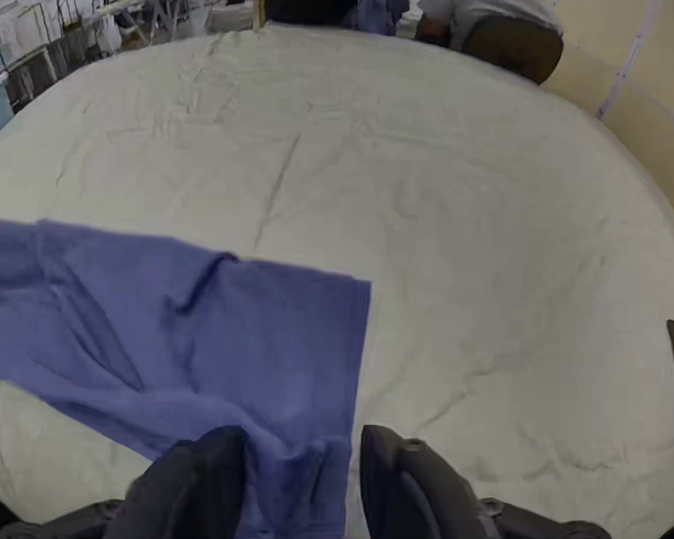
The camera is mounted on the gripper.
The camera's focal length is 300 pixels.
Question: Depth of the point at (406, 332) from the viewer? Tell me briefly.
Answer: The camera sees the point at (406, 332) at a depth of 189 millimeters.

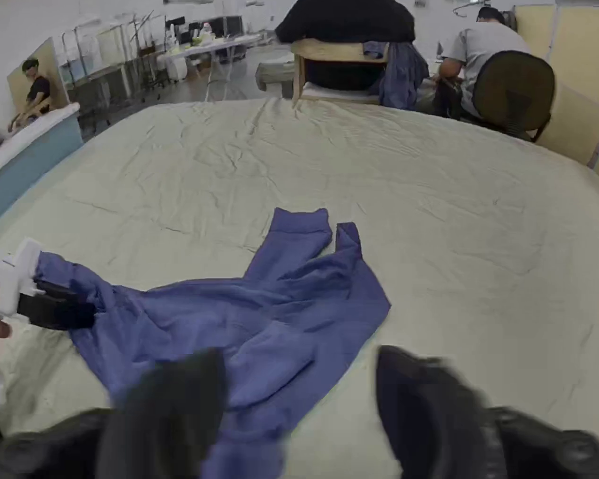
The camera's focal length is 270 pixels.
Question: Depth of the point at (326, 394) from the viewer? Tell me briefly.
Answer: The camera sees the point at (326, 394) at a depth of 231 millimeters.

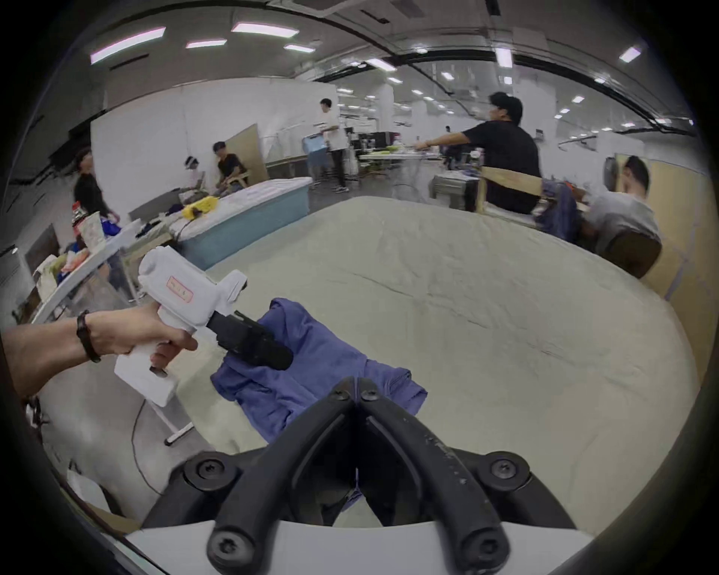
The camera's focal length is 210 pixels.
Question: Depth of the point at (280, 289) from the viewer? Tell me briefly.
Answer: The camera sees the point at (280, 289) at a depth of 488 millimeters.

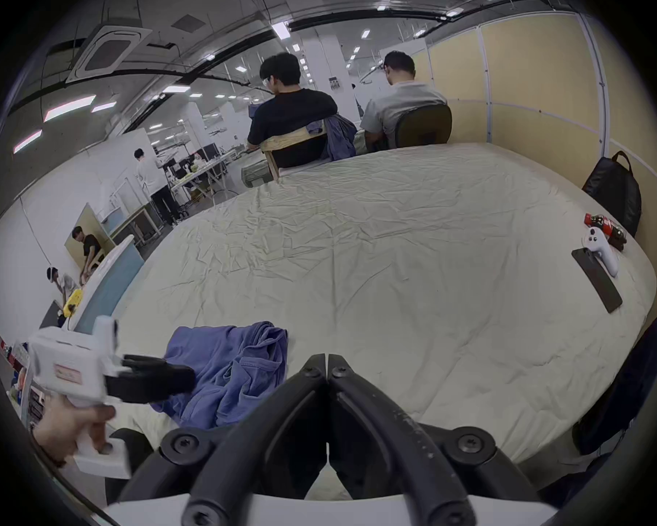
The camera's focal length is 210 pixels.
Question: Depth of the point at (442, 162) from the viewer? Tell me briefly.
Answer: The camera sees the point at (442, 162) at a depth of 652 millimeters.

